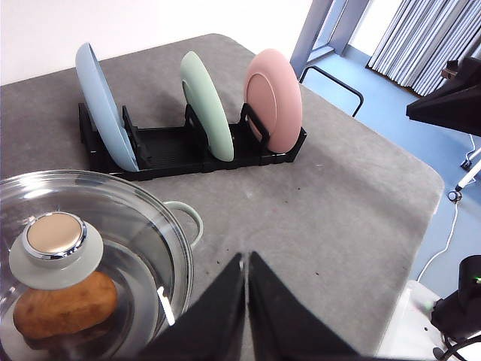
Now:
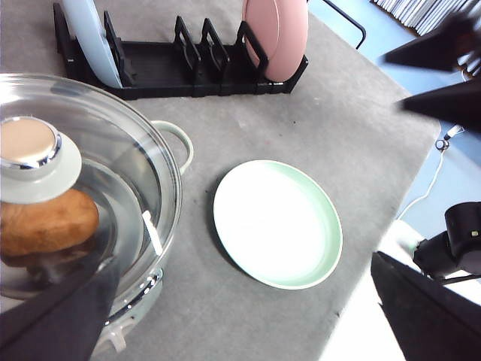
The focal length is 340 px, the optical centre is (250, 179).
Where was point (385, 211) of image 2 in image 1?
[397, 272]
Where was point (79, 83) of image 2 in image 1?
[101, 174]
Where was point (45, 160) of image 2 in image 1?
[72, 249]
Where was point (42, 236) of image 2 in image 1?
[66, 318]
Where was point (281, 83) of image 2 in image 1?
[283, 154]
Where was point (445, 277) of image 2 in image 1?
[467, 337]
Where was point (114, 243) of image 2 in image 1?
[131, 321]
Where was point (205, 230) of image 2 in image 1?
hidden
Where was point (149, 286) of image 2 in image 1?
out of view
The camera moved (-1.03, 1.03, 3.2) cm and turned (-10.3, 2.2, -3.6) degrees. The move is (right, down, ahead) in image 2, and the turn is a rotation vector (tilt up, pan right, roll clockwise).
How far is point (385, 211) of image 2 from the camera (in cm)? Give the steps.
Same point in image 1: (397, 272)
Lens distortion: small
Without the rotation = (397, 272) rotated by (10.3, -2.2, 3.6) degrees = (373, 216)
Shift in x = 373 - 385 = -12 px
Pixels from centre = 373 - 250 = 123 px
Depth = (focal length × move right - pixels from centre × move ahead) / shift = (340 × (-1.03) - 123 × 3.2) / (-12) = (-350.2 - 393.6) / (-12) = -743.8 / (-12) = 62.0 cm
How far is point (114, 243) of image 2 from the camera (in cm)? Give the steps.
Same point in image 1: (131, 321)
Lens distortion: small
Without the rotation = (131, 321) rotated by (10.3, -2.2, 3.6) degrees = (117, 247)
Shift in y = 247 - 243 = 4 px, too small to triangulate
Depth ≈ 38.7 cm
